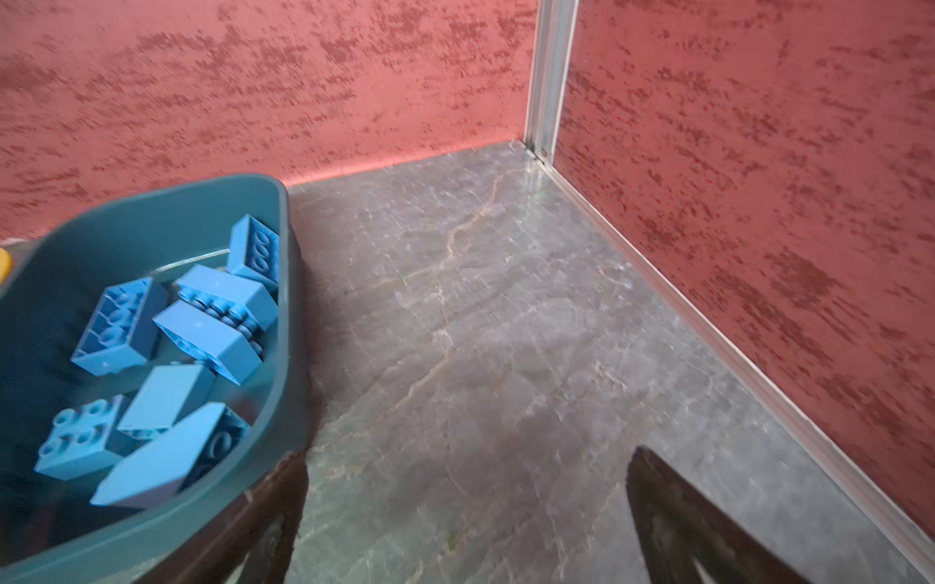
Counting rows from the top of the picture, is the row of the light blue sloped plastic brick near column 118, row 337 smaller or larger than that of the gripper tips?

The row number is smaller for the light blue sloped plastic brick near column 118, row 337.

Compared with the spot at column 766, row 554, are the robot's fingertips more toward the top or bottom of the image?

The robot's fingertips are closer to the top edge than the spot at column 766, row 554.

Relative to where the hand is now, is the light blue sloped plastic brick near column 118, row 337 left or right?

Easy: left.

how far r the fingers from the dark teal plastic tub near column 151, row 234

Approximately 12.7 inches.

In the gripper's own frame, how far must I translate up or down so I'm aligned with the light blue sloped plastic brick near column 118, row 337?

It's 1.7 inches down.

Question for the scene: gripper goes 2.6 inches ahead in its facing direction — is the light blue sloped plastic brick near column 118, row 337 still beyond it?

yes

